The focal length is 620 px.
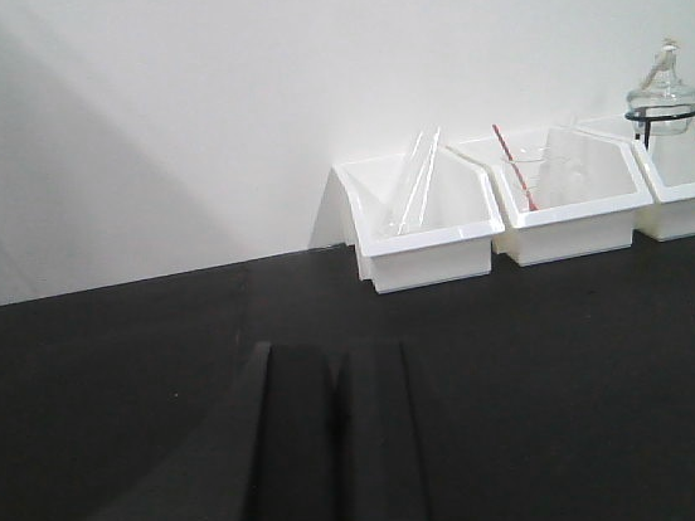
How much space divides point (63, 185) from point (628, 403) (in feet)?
2.30

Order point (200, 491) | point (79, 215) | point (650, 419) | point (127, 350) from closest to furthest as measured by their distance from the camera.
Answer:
point (200, 491) < point (650, 419) < point (127, 350) < point (79, 215)

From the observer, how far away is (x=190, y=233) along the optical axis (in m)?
0.85

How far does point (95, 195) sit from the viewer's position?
32.26 inches

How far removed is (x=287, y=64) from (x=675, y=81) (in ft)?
1.53

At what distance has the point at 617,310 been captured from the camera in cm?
57.5

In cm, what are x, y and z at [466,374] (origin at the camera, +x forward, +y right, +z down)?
(51.3, 9.6, 9.2)

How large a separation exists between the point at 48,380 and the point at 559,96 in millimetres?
724

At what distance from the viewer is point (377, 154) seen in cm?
85.2

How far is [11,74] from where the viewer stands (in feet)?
2.49

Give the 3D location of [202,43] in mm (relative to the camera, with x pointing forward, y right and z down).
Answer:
(777, -185, -276)

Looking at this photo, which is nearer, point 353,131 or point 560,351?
point 560,351

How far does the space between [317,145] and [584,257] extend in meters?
0.37

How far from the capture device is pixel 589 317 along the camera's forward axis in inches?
22.43

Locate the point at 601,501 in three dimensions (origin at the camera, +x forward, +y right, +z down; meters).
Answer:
(0.366, 0.143, 0.136)

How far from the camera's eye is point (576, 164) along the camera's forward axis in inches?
31.34

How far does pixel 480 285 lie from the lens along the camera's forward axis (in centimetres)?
67.0

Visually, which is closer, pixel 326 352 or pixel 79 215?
pixel 326 352

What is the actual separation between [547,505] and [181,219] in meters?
0.62

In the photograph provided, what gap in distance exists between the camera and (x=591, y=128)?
836mm

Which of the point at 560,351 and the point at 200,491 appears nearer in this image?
the point at 200,491

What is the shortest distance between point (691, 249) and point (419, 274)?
28.7 cm

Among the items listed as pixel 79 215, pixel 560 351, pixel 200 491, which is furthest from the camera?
pixel 79 215
